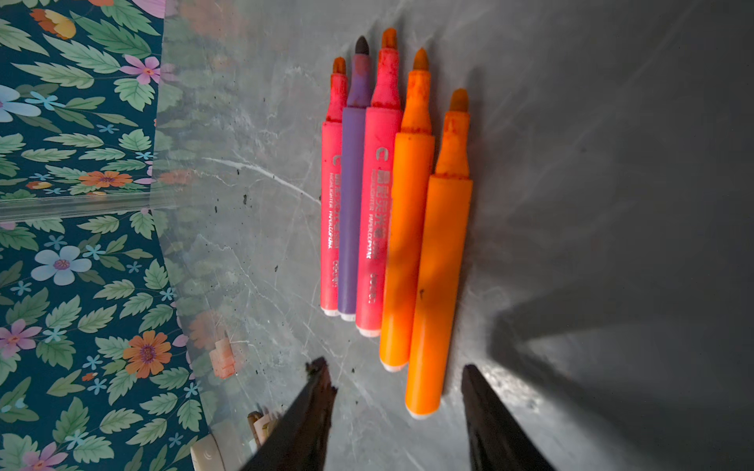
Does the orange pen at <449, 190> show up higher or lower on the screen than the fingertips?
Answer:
In the picture, the orange pen at <449, 190> appears higher than the fingertips.
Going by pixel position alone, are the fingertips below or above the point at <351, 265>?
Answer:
The fingertips appear below the point at <351, 265> in the shot.
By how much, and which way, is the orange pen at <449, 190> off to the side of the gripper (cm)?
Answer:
2cm right to line up with the orange pen at <449, 190>.
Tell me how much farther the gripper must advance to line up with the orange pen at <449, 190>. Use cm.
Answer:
About 2cm, forward only.
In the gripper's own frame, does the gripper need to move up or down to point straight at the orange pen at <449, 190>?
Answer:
To aim directly at the orange pen at <449, 190>, the end effector must shift, in its own frame, up.
